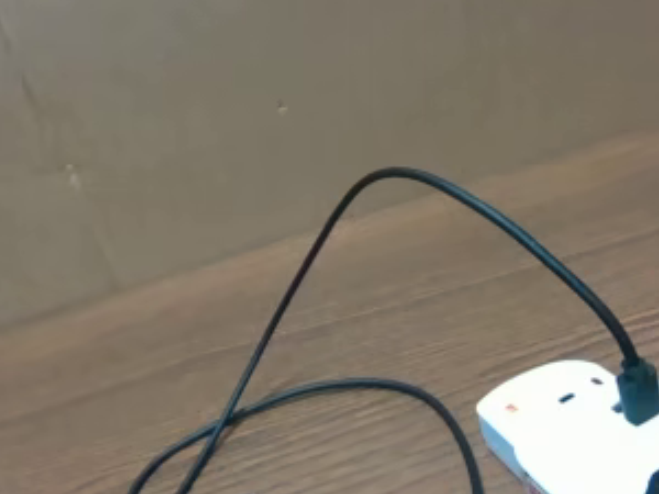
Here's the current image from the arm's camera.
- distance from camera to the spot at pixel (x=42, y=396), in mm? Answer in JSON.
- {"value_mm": 528}
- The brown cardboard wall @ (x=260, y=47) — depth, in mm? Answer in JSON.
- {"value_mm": 587}
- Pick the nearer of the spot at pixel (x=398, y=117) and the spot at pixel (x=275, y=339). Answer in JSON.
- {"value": "spot at pixel (x=275, y=339)"}
